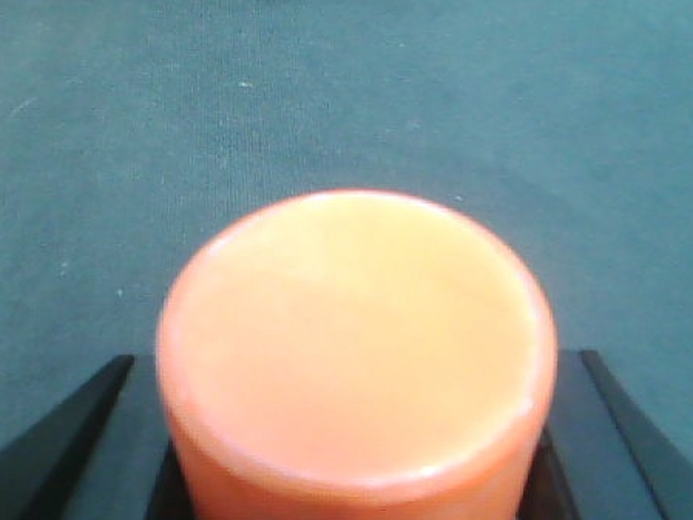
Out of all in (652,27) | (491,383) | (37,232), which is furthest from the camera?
(652,27)

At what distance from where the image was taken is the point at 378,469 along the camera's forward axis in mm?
81

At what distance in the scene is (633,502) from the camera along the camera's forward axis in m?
0.085

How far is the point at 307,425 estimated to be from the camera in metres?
0.084

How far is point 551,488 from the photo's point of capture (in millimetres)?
92

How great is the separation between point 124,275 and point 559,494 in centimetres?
38.9

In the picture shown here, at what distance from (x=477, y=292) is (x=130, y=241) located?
394mm

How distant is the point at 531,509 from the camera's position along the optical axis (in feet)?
0.329

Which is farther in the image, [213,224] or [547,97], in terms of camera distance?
[547,97]

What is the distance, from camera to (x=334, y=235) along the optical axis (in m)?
0.103

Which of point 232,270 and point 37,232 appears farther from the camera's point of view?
point 37,232

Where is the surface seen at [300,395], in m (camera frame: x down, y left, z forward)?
(0.015, 0.005, 0.086)

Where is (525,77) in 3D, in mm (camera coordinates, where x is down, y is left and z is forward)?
(-135, -133, 560)

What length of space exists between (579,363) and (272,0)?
552 millimetres

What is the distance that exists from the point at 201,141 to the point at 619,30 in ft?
1.117

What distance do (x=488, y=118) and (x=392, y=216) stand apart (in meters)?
0.448

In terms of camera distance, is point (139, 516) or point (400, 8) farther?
point (400, 8)

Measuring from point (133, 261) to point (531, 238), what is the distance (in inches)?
9.46

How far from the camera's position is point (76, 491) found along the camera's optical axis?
90 mm

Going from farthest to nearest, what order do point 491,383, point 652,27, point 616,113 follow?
point 652,27 → point 616,113 → point 491,383

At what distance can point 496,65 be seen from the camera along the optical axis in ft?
1.861

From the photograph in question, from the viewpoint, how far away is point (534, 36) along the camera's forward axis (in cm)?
58.9

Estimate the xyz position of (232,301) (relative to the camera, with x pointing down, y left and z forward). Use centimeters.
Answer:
(0.5, 1.4, 9.5)
